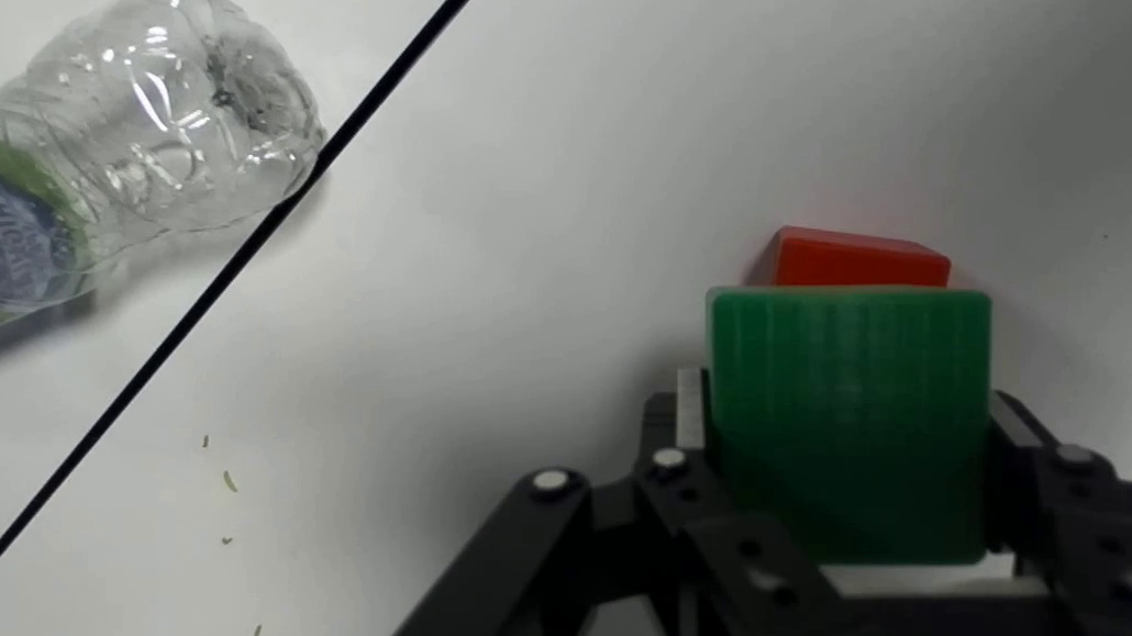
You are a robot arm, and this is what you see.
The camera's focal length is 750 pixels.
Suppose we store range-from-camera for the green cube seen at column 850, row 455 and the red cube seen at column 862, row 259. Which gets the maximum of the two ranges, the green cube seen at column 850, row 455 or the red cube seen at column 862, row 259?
The red cube
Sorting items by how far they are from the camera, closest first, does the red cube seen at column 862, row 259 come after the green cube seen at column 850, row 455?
Yes
